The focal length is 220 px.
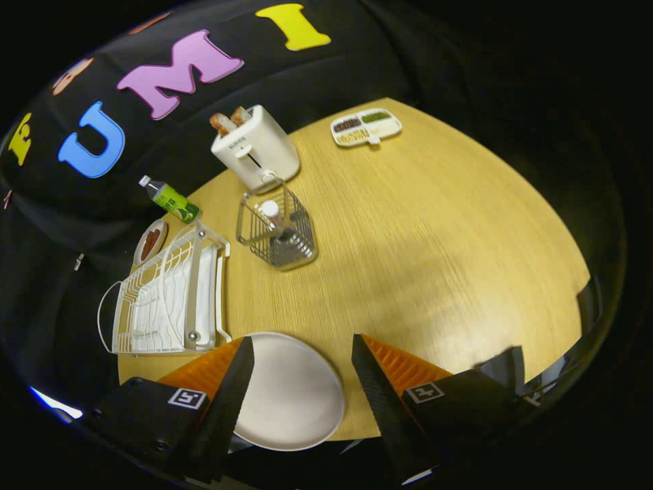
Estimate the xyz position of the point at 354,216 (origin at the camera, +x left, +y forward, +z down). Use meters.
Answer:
(-0.041, 0.324, -0.048)

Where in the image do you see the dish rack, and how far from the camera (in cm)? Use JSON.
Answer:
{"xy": [167, 299], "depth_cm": 40.2}

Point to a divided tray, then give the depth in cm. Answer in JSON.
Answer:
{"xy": [365, 127], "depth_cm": 41.8}

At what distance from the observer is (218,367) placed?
0.089 metres

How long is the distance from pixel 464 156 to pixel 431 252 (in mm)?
220

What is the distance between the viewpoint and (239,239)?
248 millimetres

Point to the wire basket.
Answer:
(278, 231)

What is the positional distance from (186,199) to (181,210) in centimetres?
3.8

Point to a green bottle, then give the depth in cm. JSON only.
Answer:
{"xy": [171, 199], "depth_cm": 45.1}

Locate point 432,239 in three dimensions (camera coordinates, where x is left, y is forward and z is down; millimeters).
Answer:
(-132, 254, -9)

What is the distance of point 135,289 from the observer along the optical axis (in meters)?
0.468

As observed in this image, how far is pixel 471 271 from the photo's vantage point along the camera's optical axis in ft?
0.700

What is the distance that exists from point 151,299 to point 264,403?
0.440 metres

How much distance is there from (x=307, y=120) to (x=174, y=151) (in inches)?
18.54

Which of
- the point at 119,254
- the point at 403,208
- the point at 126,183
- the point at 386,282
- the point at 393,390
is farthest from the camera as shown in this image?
the point at 119,254

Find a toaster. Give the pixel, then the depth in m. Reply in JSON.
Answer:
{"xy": [256, 147], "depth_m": 0.349}

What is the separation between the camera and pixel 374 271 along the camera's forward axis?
0.872ft

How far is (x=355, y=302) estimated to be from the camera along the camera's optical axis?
25.4cm

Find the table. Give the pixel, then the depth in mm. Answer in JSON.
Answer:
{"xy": [440, 225], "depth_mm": 259}

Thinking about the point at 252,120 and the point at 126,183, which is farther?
the point at 126,183

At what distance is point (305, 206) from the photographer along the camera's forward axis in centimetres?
38.0

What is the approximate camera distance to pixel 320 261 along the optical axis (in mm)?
305

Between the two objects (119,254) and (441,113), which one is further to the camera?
(119,254)
